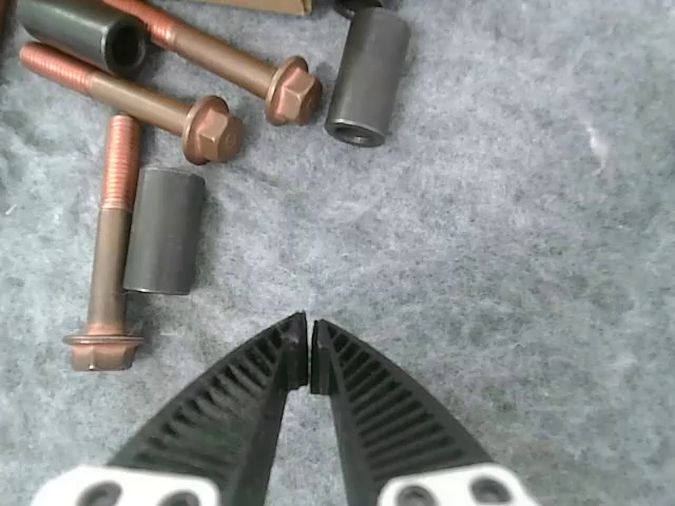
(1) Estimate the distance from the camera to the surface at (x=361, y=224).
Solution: About 151mm from the camera.
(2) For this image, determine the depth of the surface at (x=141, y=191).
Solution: I'd say 144mm.
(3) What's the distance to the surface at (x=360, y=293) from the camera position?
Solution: Maybe 149mm.
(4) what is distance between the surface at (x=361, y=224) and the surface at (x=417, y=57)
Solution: The distance is about 57mm.
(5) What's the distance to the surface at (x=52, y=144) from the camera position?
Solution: Around 163mm.
